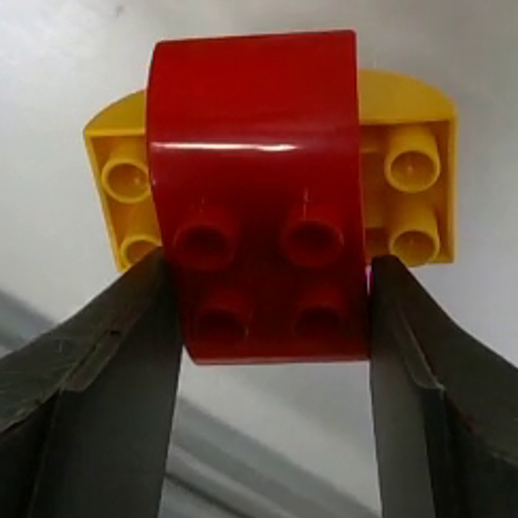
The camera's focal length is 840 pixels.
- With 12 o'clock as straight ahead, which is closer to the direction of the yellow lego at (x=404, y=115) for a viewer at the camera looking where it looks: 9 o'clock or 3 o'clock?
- 3 o'clock.
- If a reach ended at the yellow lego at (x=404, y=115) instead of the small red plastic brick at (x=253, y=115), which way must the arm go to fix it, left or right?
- Left.
